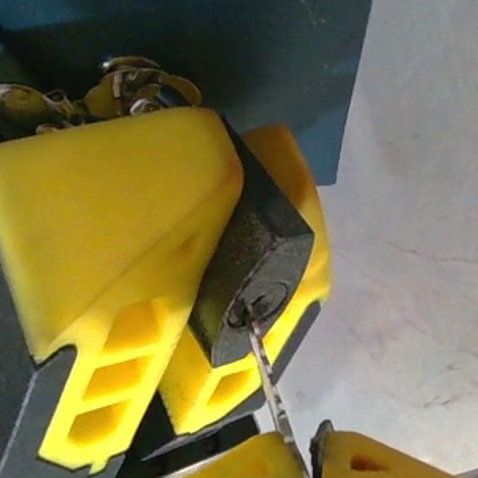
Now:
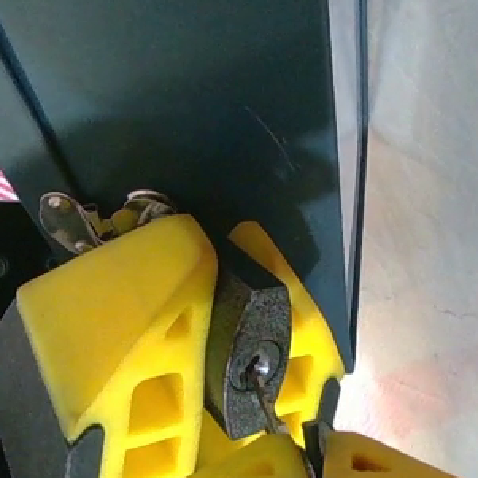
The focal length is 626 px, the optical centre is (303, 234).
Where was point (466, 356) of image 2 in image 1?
hidden
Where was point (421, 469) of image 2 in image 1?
on the gripper
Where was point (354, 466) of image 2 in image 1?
on the gripper
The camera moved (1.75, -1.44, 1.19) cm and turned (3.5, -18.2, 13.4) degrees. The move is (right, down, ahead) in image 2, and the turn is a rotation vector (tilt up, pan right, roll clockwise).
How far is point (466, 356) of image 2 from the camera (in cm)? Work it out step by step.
Match in image 1: hidden, so can't triangulate
Estimated depth ≈ 24.9 cm
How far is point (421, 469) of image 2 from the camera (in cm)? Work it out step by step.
Match in image 1: it moves with the camera, so can't triangulate
Estimated depth ≈ 7.7 cm
